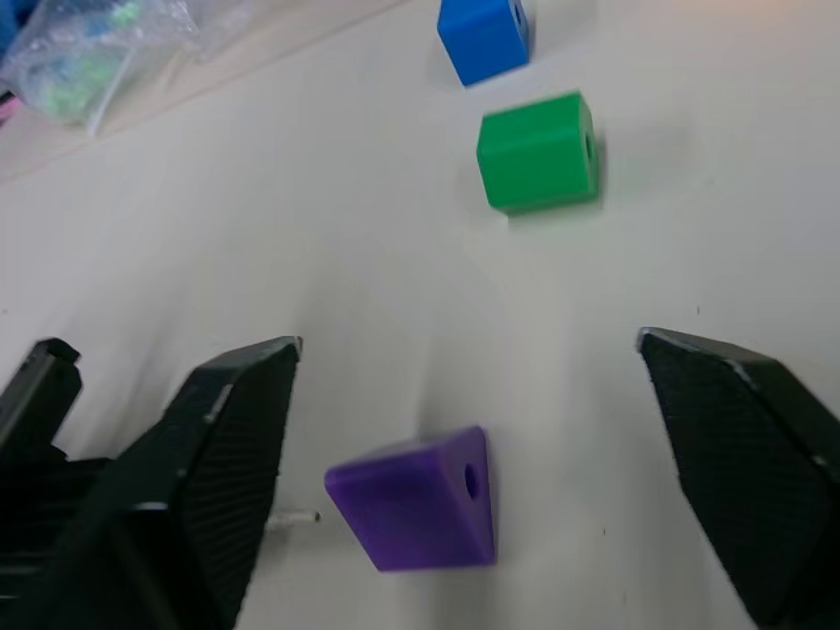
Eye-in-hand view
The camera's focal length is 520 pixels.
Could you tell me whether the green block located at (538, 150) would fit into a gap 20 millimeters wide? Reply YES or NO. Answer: NO.
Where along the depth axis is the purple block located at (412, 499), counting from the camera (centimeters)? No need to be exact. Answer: 11
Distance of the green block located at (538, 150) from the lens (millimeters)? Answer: 148
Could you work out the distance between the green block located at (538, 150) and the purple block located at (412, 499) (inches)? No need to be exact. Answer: 4
